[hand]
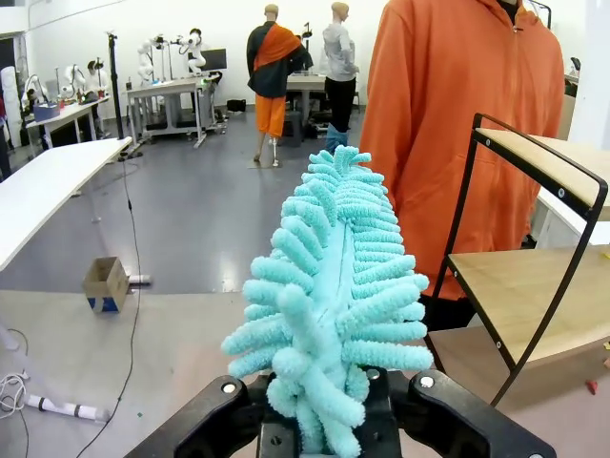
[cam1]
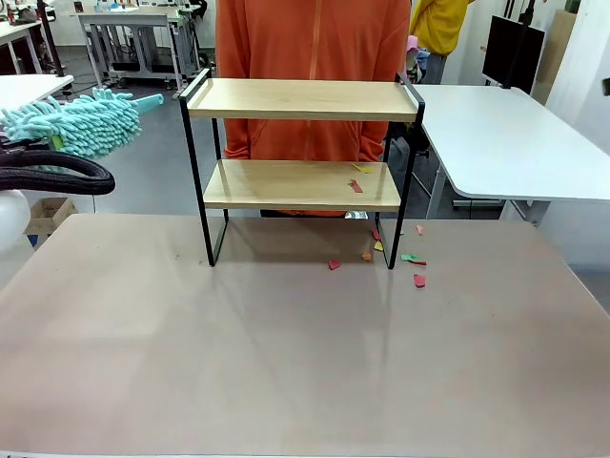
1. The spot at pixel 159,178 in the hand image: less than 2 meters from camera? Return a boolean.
false
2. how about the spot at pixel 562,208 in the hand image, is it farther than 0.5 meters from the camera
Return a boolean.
true
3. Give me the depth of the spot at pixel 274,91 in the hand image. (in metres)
3.5
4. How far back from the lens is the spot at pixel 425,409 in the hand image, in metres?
0.1
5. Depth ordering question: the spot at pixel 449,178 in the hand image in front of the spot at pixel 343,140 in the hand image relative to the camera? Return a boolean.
true
